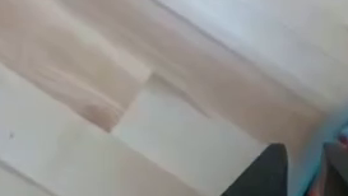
depth of the spot at <42, 80> (centimetres): 25
real distance the spot at <15, 38> to the spot at <277, 61> (centimetres): 15
distance camera to the spot at <254, 34> (centimetres): 24
the spot at <15, 38> depth estimate (centimetres): 25
the spot at <277, 61> camera depth (centimetres): 23
distance from camera to the spot at <15, 64> (centimetres): 25
Euclidean distance the spot at <75, 68> to the spot at <38, 56> (centimetres): 2
distance the spot at <254, 34> to the spot at <15, 64> (centimetres): 13
